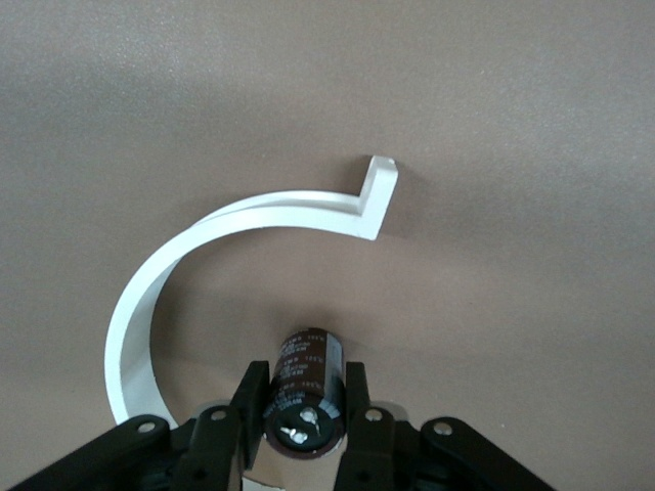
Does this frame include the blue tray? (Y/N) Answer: N
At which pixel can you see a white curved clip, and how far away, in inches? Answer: (199, 234), 5.4 inches
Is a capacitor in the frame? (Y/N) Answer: Y
